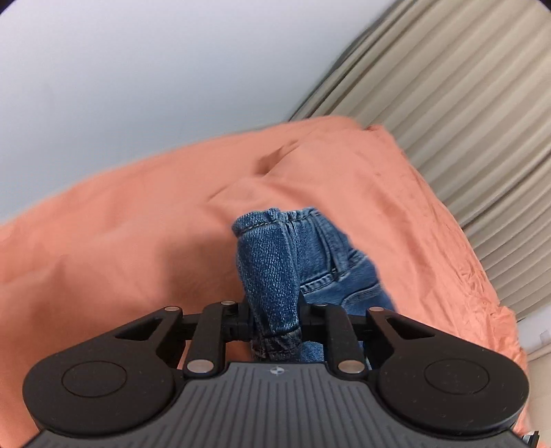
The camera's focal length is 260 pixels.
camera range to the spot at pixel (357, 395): 5.1 cm
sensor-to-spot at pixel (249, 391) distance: 5.4 cm
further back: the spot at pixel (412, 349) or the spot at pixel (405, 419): the spot at pixel (412, 349)
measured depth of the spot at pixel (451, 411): 3.8 cm
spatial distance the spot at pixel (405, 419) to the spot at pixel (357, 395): 1.4 cm
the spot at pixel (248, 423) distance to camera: 4.4 cm
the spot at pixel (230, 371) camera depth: 6.0 cm
